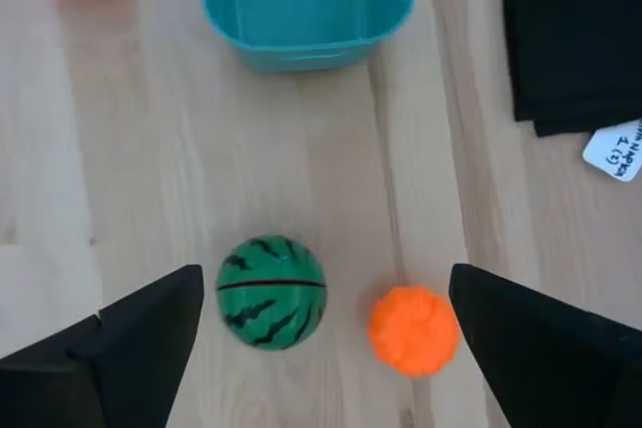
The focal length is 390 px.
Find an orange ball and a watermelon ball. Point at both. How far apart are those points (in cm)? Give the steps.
Orange ball: at (414, 329), depth: about 21.0 cm
Watermelon ball: at (272, 293), depth: about 18.8 cm
Offset in the image plane: about 8.0 cm
Depth offset = 21.0 - 18.8 = 2.2 cm
Distance = sqrt(offset in the image plane^2 + depth offset^2) = sqrt(8.0^2 + 2.2^2) = 8.3 cm
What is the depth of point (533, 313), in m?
0.076
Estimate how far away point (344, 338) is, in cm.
24.5
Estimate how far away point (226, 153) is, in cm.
24.1
